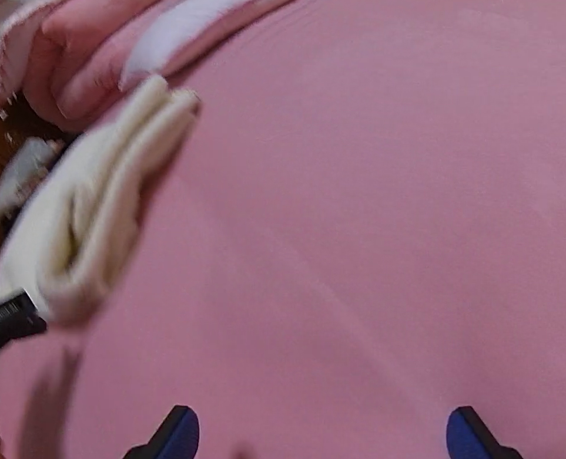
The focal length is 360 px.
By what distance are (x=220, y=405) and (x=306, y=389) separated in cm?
5.3

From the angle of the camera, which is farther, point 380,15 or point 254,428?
point 380,15

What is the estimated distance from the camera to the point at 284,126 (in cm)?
28.5

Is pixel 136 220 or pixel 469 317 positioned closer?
pixel 469 317

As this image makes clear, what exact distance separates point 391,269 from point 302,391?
6.8 centimetres

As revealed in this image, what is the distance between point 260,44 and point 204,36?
18.1 cm

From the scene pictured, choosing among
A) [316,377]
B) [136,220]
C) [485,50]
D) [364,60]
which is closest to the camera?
[316,377]

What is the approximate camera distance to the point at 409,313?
5.49 inches

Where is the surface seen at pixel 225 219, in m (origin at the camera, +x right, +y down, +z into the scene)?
(-0.041, -0.008, 0.255)

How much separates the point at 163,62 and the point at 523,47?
1.812 ft

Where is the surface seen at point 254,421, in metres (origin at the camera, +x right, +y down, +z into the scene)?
(-0.015, 0.089, 0.152)

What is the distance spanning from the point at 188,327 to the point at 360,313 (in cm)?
11.5

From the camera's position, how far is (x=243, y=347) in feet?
0.593

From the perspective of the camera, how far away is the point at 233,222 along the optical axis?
9.74 inches

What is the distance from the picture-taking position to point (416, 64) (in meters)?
0.244

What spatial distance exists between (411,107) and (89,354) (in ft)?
1.048

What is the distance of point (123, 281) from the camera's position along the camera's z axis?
0.994 ft

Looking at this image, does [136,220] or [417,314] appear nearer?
[417,314]

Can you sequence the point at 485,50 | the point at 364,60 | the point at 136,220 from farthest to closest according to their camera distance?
the point at 136,220, the point at 364,60, the point at 485,50

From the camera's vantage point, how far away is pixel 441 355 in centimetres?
12.1

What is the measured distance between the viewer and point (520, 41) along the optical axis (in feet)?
0.673

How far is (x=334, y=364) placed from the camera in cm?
14.6

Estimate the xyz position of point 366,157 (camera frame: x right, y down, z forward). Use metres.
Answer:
(0.048, -0.044, 0.210)
